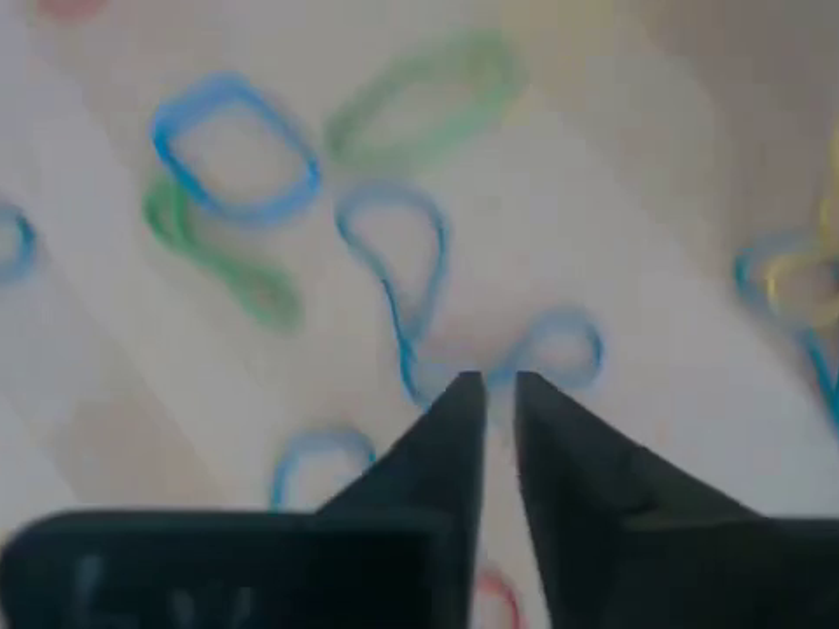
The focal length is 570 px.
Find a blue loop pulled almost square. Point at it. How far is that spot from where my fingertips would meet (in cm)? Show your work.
Where the fingertips would meet: pixel (497, 408), depth: about 10.9 cm
Blue loop pulled almost square: pixel (226, 89), depth: about 22.7 cm
Forward = object depth - fingertip depth = 22.7 - 10.9 = 11.8 cm
Right of the fingertips: about -9.7 cm
Down from the fingertips: about -10.7 cm
Total distance = sqrt(forward^2 + right^2 + down^2) = sqrt(11.8^2 + (-9.7)^2 + (-10.7)^2) = 18.6 cm
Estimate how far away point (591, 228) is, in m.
0.21
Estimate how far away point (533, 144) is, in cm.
21.5
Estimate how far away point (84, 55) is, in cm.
23.3
